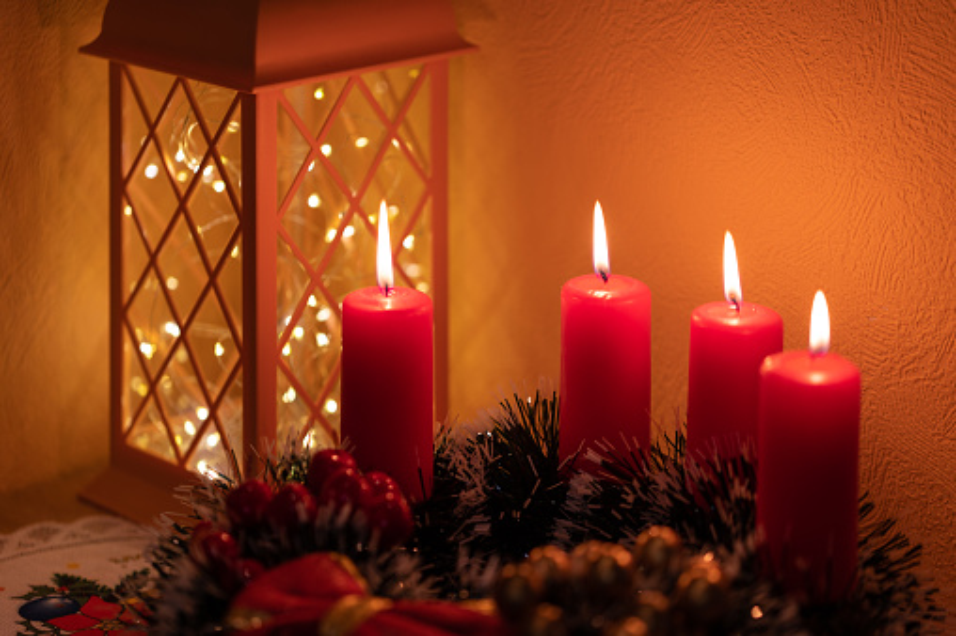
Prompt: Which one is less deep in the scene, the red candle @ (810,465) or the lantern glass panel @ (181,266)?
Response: the red candle

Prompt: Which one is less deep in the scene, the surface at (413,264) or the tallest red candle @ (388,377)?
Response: the tallest red candle @ (388,377)

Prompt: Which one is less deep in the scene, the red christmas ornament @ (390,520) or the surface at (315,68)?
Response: the red christmas ornament @ (390,520)

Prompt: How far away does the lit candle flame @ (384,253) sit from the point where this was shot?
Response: 38.5 inches

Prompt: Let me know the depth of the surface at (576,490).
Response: 38.7 inches

